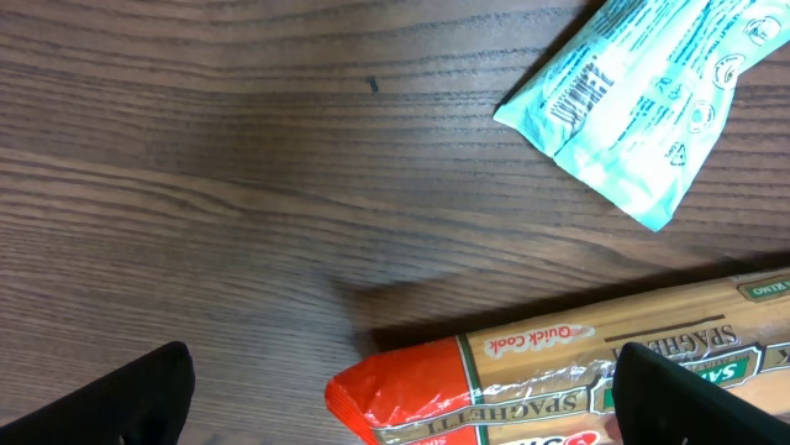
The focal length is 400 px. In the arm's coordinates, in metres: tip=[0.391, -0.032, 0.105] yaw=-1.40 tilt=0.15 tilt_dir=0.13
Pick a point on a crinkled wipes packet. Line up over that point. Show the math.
Crinkled wipes packet: pixel (621, 109)
Going straight down, the gripper lands at: (393, 223)
Offset right in the picture: about 0.090 m
Offset up in the picture: about 0.058 m
Picture right, in the arm's axes = (cos(yaw), sin(yaw)) = (cos(-1.40), sin(-1.40)) = (0.170, -0.985)
Picture up, in the arm's axes = (-sin(yaw), cos(yaw)) = (0.985, 0.170)
Move = offset right * picture right + offset up * picture up = 0.090 * (0.170, -0.985) + 0.058 * (0.985, 0.170) = (0.072, -0.079) m
Goal = tip + move = (0.391, -0.032) + (0.072, -0.079) = (0.463, -0.111) m
Length of the move = sqrt(0.072^2 + (-0.079)^2) = 0.107 m
Already lined up (within 0.02 m)? 0.107 >= 0.02, so no
